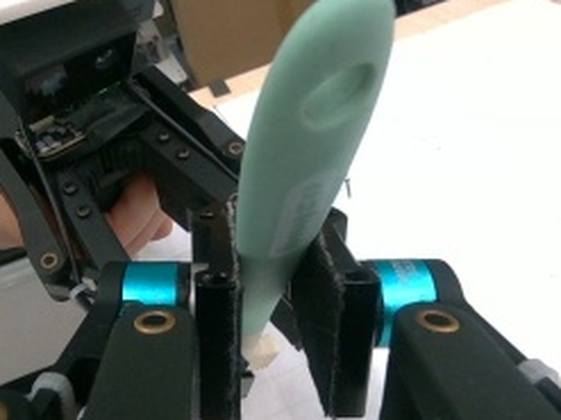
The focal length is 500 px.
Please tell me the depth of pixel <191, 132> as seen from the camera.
185 mm
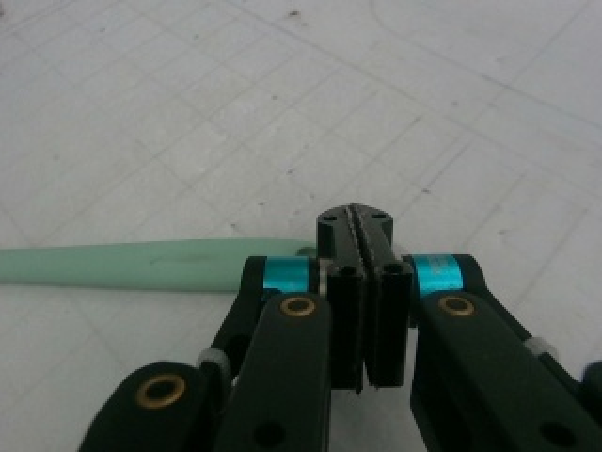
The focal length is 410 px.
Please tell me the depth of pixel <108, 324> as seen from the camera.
113 mm
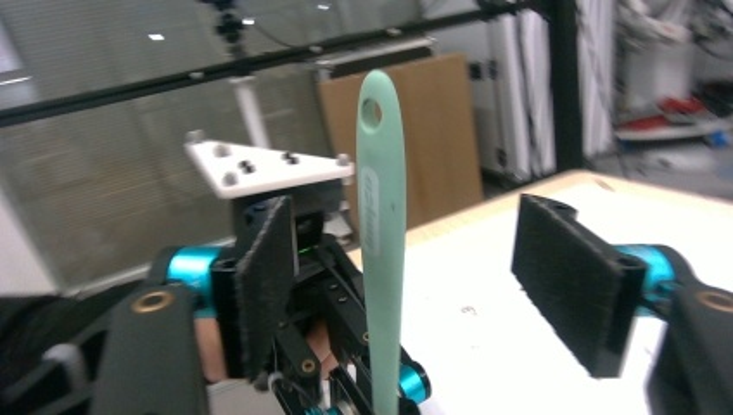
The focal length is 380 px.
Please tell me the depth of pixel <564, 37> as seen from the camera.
1260 mm
